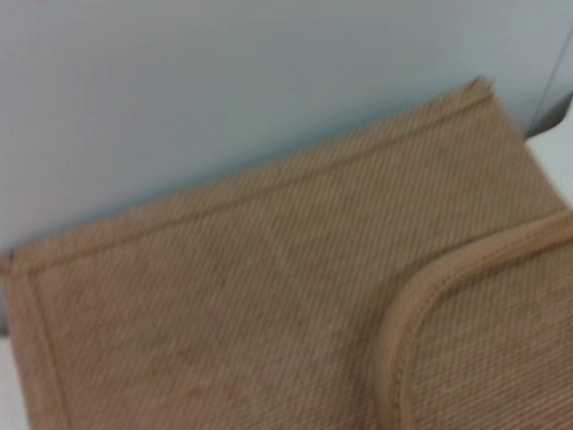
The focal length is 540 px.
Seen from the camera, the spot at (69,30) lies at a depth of 19.3 cm.
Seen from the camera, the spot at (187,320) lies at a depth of 23.4 cm.
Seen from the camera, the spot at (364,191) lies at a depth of 26.8 cm.
